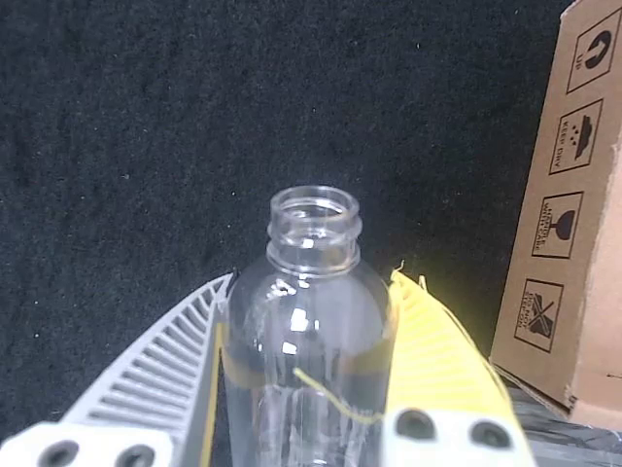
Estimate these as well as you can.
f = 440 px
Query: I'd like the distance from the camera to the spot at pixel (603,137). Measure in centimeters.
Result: approximately 12.9 centimeters
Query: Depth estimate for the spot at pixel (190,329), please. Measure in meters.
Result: approximately 0.104 meters
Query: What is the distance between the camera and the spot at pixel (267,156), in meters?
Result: approximately 0.180 meters
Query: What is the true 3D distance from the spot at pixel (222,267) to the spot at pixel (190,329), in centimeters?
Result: approximately 7.5 centimeters
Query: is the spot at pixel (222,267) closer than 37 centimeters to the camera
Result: yes
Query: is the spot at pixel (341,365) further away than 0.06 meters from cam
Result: yes
